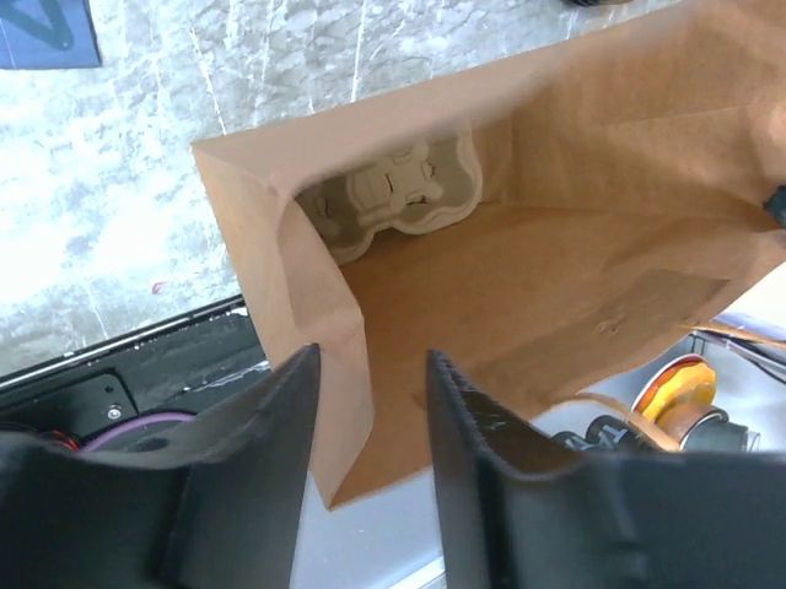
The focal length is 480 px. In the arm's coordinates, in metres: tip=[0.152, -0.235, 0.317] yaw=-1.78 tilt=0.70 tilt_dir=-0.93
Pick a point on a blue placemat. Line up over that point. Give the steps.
Blue placemat: at (44, 33)
Going straight down, the gripper lands at: (208, 199)
Error right in the image: about -0.089 m
Error up in the image: about 0.117 m
Image right, in the arm's axes = (cos(yaw), sin(yaw)) = (cos(-1.78), sin(-1.78)) = (-0.208, -0.978)
Image up, in the arm's axes = (-sin(yaw), cos(yaw)) = (0.978, -0.208)
Move = error right * image right + error up * image up = -0.089 * (-0.208, -0.978) + 0.117 * (0.978, -0.208) = (0.133, 0.063) m
New position = tip + move = (0.152, -0.235) + (0.133, 0.063) = (0.285, -0.172) m
Distance to move = sqrt(0.133^2 + 0.063^2) = 0.147 m
Lined up before moving (within 0.02 m)? 0.147 >= 0.02, so no
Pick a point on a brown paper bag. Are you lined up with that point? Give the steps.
Brown paper bag: at (629, 141)
Going straight down, the gripper lands at: (208, 199)
Error right in the image: about 0.220 m
Error up in the image: about 0.054 m
Image right, in the arm's axes = (cos(yaw), sin(yaw)) = (cos(-1.78), sin(-1.78)) = (-0.208, -0.978)
Image up, in the arm's axes = (-sin(yaw), cos(yaw)) = (0.978, -0.208)
Move = error right * image right + error up * image up = 0.220 * (-0.208, -0.978) + 0.054 * (0.978, -0.208) = (0.007, -0.226) m
New position = tip + move = (0.152, -0.235) + (0.007, -0.226) = (0.159, -0.461) m
Distance to move = sqrt(0.007^2 + (-0.226)^2) = 0.226 m
Lined up (within 0.02 m)? 0.226 >= 0.02, so no
